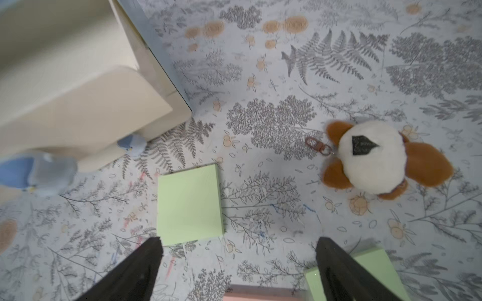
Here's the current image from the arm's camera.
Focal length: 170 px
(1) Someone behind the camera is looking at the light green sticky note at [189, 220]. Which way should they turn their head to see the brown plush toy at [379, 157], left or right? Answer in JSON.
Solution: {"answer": "right"}
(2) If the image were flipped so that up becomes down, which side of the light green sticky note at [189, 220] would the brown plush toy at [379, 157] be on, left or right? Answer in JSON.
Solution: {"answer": "right"}
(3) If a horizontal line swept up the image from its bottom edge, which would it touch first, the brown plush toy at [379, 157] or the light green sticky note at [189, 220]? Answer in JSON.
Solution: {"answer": "the light green sticky note"}
